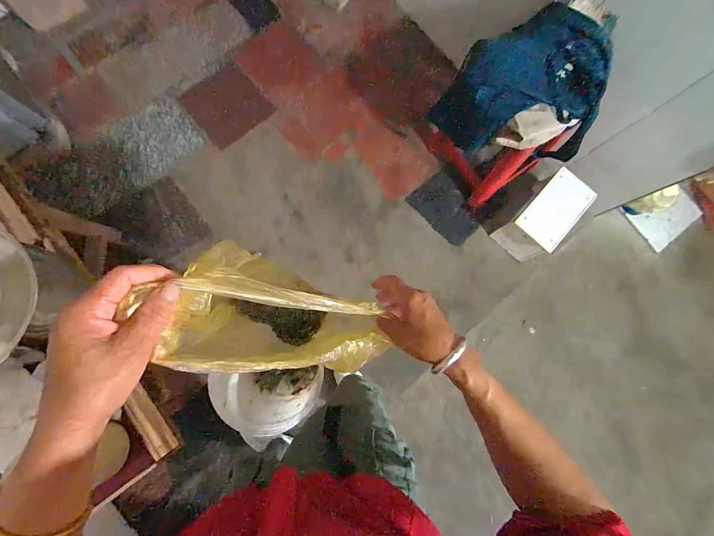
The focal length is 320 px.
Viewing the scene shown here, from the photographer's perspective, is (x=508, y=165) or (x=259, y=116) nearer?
(x=508, y=165)

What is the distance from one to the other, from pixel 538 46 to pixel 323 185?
0.863 metres

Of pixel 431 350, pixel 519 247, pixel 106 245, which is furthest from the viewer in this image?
pixel 519 247

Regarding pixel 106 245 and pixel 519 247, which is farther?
pixel 519 247

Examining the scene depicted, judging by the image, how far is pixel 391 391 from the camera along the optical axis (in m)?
1.353

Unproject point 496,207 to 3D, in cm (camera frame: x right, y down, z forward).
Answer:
(58.7, -25.3, 133.5)

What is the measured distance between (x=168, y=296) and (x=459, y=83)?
1299 millimetres

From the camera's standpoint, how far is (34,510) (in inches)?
7.92

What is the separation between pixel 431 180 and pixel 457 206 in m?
0.158

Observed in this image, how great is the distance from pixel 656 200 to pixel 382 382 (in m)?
1.367

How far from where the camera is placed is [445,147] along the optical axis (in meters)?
1.309

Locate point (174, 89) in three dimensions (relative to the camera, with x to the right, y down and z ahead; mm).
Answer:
(-835, -815, 1454)

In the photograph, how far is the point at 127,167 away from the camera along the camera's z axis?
1289 mm

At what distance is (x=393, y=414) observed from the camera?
133.8 cm

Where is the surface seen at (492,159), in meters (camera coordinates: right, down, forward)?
(0.509, -0.405, 1.193)

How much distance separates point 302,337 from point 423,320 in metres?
0.206

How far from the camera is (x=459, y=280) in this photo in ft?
4.298

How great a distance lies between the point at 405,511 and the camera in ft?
1.166

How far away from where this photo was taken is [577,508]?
266 millimetres

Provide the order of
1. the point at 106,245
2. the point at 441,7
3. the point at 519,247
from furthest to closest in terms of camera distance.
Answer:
the point at 441,7
the point at 519,247
the point at 106,245

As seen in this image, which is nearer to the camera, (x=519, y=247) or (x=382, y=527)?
(x=382, y=527)

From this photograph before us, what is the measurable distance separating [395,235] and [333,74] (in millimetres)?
830

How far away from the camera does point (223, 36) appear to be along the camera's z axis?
4.767 ft
